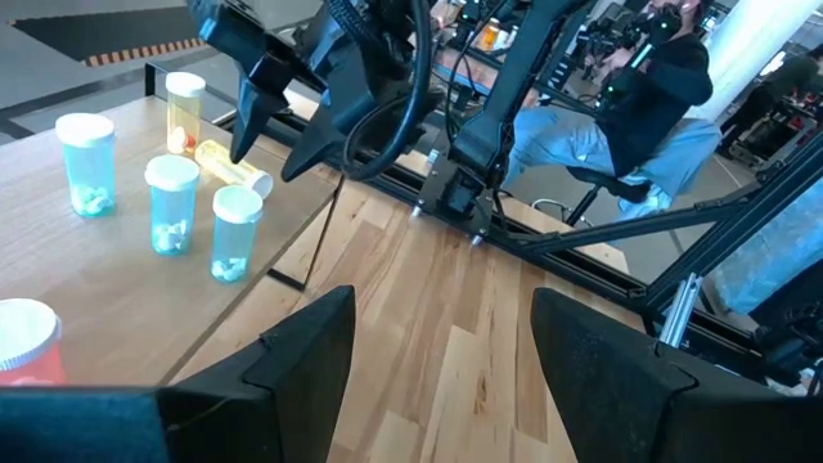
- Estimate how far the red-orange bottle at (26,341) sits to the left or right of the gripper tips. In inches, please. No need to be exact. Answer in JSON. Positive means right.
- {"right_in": -6}
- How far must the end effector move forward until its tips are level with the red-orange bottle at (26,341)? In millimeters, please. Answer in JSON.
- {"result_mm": 29}
